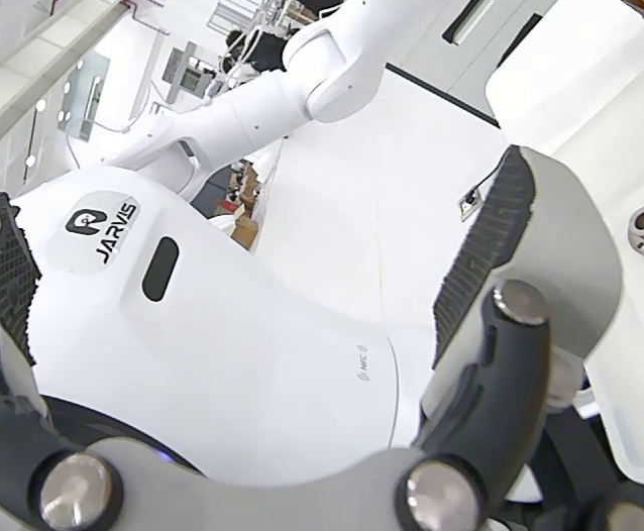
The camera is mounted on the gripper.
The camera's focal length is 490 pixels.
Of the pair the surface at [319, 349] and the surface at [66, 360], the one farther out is the surface at [319, 349].
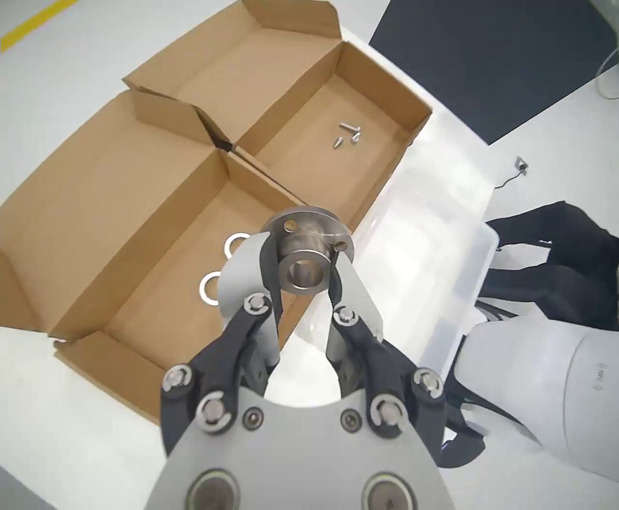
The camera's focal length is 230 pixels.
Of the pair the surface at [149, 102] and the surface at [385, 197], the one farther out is the surface at [385, 197].
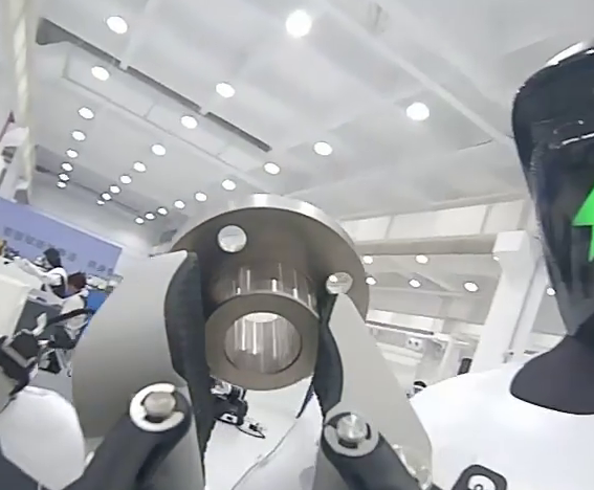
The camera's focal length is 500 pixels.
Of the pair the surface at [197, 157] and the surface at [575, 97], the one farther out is the surface at [197, 157].
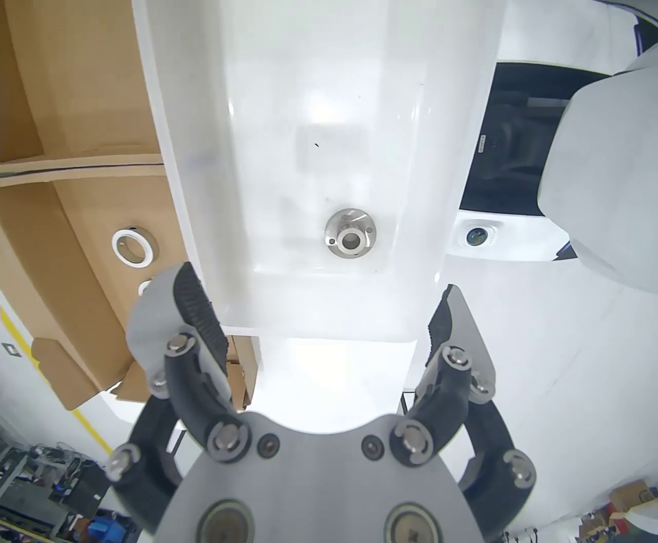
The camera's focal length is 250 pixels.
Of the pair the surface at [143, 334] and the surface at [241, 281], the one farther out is the surface at [241, 281].
